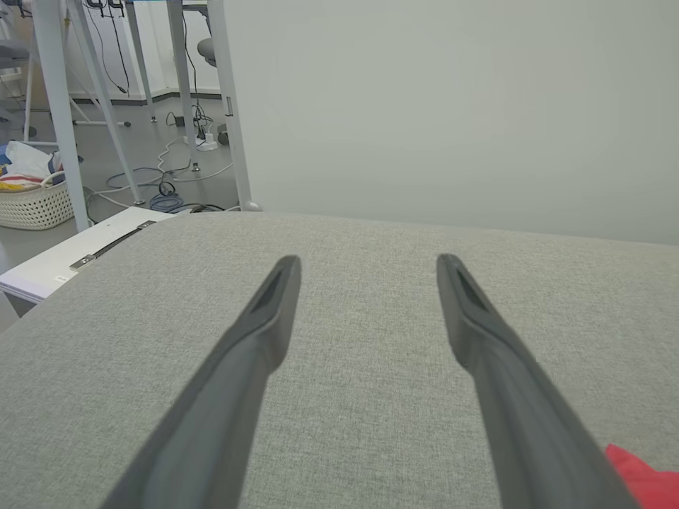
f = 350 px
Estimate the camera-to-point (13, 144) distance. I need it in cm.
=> 119.2
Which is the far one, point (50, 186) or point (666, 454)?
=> point (50, 186)
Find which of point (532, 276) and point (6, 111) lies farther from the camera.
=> point (6, 111)
